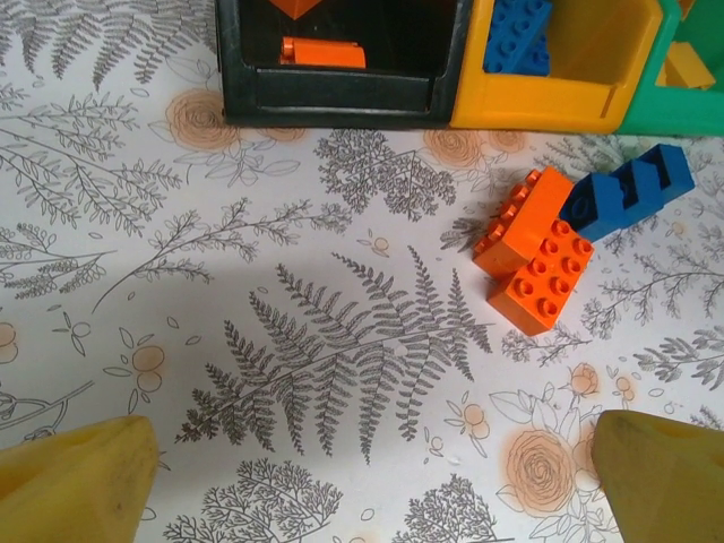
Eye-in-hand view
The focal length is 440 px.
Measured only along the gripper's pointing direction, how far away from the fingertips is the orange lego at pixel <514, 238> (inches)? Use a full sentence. To be level with the orange lego at pixel <514, 238>, the gripper must still advance 5.6 inches.
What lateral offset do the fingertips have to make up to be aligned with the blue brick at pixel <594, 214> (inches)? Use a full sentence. The lateral offset of the blue brick at pixel <594, 214> from the gripper fingertips is 5.1 inches right.
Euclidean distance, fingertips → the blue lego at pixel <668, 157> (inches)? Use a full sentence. The gap from the gripper tips to the blue lego at pixel <668, 157> is around 11.4 inches.
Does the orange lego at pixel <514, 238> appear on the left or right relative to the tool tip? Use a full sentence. In this image, the orange lego at pixel <514, 238> sits on the gripper's right.
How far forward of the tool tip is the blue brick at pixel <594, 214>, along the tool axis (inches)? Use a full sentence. Depth-wise, along the approach, the blue brick at pixel <594, 214> lies in front of the fingers by 6.8 inches.
